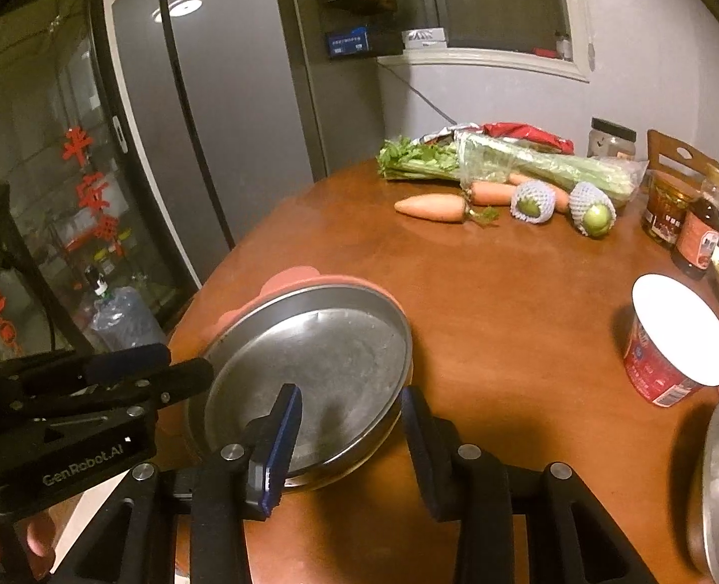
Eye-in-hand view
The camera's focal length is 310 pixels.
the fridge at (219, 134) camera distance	882 mm
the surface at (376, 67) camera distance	1109 mm
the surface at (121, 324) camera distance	1016 mm
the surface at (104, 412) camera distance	75 mm
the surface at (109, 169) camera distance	1052 mm
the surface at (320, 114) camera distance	832 mm
